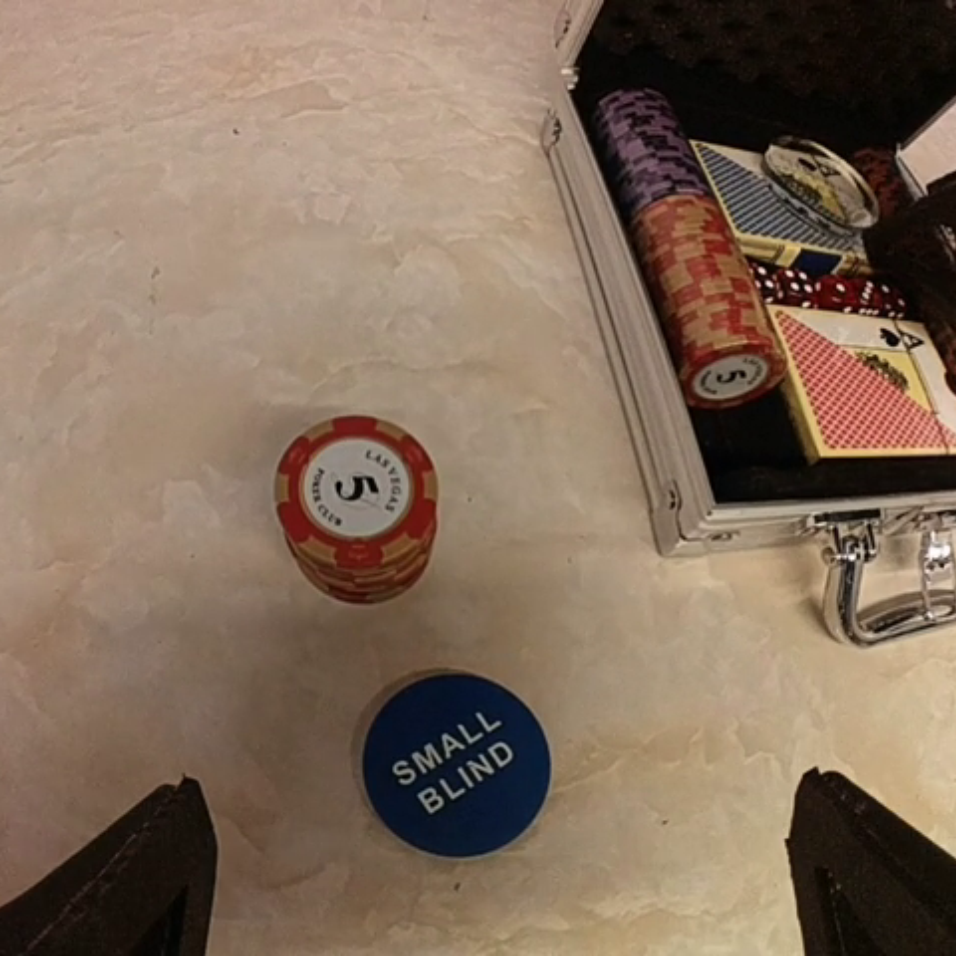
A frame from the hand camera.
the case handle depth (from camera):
21.1 centimetres
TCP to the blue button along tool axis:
6.3 centimetres
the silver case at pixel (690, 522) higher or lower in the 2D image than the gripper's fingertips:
higher
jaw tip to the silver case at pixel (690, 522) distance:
12.0 centimetres
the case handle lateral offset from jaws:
right 15.7 centimetres
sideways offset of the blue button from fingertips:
left 1.0 centimetres
